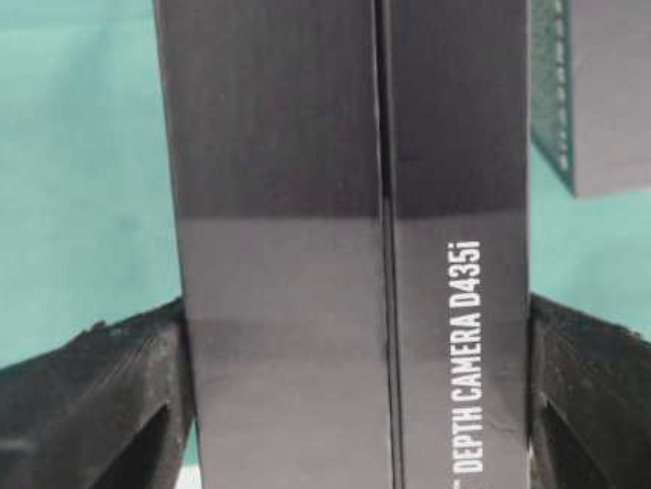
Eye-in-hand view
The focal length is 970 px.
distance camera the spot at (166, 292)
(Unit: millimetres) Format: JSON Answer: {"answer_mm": 459}
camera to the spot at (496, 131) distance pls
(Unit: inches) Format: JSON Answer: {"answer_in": 5.5}
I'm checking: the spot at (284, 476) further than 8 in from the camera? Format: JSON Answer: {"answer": false}
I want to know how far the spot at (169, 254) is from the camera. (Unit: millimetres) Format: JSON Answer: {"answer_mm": 451}
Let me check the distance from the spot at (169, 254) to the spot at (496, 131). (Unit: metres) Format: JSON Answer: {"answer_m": 0.328}
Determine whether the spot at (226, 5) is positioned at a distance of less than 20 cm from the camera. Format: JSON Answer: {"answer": true}
